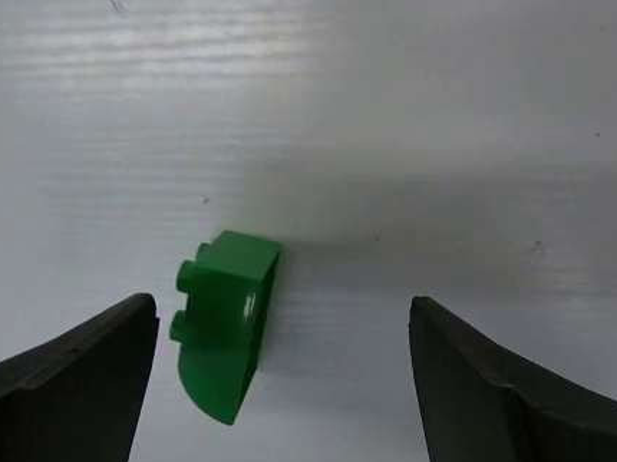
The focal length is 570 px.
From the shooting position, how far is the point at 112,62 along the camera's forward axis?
171 millimetres

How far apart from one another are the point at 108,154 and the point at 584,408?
15.3 cm

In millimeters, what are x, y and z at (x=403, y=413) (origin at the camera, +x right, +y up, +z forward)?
(32, -62, 191)

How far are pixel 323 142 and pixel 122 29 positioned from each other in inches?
2.72

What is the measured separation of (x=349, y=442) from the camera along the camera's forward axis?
197mm

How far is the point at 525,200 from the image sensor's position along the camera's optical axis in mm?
166

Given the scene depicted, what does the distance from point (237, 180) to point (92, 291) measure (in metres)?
0.067

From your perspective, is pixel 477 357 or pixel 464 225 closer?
pixel 477 357

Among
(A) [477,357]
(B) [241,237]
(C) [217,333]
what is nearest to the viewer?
(A) [477,357]

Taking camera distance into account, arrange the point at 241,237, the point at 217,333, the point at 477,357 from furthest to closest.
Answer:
the point at 241,237 → the point at 217,333 → the point at 477,357

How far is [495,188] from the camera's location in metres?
0.166

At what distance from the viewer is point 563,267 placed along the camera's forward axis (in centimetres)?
17.0

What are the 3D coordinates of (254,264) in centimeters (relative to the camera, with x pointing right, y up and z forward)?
(-1.5, -1.0, 16.0)

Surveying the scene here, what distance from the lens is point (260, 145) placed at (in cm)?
17.2

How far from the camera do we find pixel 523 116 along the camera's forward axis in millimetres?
160

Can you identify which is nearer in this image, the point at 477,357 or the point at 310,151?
the point at 477,357

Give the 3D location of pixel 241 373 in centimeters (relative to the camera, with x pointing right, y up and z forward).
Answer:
(-1.9, -4.0, 15.6)

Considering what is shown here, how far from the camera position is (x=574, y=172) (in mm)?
162

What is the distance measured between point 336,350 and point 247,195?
5.9cm

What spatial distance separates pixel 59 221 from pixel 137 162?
36 millimetres

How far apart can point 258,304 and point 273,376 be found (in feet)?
0.162

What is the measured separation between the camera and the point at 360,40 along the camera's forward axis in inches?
6.31

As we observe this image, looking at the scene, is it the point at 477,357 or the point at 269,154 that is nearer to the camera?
the point at 477,357
